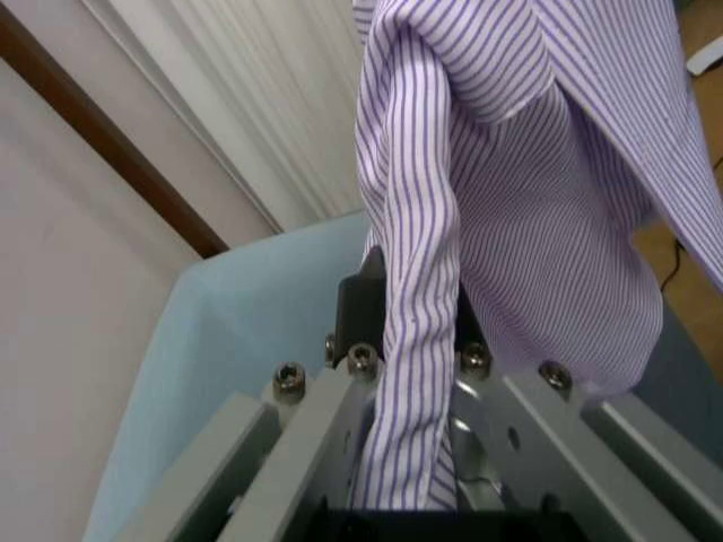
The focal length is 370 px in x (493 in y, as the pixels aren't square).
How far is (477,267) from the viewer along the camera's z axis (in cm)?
17.1

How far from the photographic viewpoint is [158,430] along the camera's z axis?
1.668 ft

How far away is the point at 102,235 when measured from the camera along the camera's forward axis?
0.670m

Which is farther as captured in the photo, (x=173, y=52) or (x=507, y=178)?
(x=173, y=52)

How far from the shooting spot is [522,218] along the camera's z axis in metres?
0.166

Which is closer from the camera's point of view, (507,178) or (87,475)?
(507,178)

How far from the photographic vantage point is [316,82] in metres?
1.020

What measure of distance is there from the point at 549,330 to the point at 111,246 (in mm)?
744

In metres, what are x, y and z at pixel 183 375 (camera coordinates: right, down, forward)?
(-0.270, 0.119, 0.562)

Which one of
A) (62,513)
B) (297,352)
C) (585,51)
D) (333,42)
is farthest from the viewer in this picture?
(333,42)

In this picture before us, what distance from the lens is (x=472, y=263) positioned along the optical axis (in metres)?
0.169

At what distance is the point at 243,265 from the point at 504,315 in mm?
571

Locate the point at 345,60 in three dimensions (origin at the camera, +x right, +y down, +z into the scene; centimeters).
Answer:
(-3.6, -43.8, 100.2)

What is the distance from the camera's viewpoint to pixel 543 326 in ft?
0.599

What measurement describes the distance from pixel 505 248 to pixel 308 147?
1009 millimetres

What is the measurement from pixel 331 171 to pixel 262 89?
27.7 cm

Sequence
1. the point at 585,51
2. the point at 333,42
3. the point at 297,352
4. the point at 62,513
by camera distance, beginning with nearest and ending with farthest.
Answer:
the point at 585,51 → the point at 62,513 → the point at 297,352 → the point at 333,42

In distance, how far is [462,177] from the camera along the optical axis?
14.7 cm

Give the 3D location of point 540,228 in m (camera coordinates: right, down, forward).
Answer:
(0.085, -0.015, 0.169)

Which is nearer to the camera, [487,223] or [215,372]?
[487,223]

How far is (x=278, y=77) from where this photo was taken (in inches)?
39.19

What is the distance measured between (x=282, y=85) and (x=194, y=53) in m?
0.227

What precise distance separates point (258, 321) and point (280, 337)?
0.160ft
